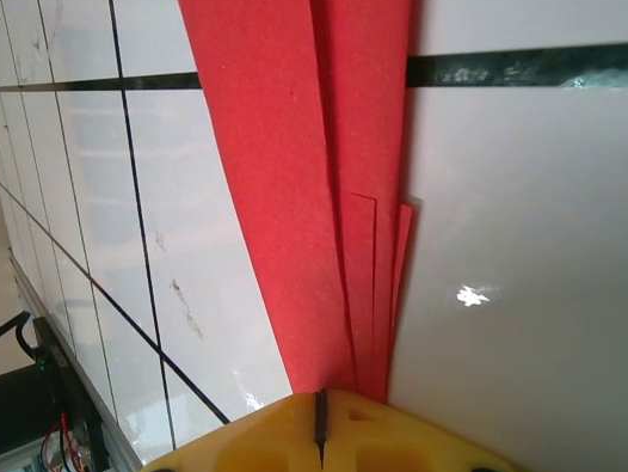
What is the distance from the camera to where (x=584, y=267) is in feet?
0.169

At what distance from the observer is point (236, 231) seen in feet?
0.372

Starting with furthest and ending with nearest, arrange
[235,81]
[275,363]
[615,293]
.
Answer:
1. [275,363]
2. [235,81]
3. [615,293]

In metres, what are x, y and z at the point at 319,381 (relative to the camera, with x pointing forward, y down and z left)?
(0.093, 0.029, -0.001)

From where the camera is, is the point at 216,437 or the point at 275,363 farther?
the point at 275,363

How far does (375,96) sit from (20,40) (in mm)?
278

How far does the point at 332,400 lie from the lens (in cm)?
8.4

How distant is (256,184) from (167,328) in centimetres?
9.7

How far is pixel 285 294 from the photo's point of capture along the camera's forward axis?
0.096 metres

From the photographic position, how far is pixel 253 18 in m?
0.083

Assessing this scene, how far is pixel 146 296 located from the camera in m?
0.183

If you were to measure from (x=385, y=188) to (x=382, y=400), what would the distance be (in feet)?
0.125

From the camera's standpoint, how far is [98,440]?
0.347 m

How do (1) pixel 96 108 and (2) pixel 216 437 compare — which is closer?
(2) pixel 216 437

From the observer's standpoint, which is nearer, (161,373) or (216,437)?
(216,437)

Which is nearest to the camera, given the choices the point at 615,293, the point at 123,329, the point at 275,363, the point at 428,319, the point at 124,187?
the point at 615,293

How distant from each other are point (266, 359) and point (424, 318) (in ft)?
0.183

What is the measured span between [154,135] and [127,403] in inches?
6.98

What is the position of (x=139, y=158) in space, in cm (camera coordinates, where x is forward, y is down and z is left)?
(15.6, -2.6, 5.8)

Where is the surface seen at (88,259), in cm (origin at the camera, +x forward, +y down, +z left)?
(25.0, 1.3, 12.0)

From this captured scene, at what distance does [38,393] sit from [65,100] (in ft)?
0.915

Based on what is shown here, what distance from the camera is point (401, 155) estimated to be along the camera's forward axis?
0.225ft

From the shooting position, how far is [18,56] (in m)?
0.282
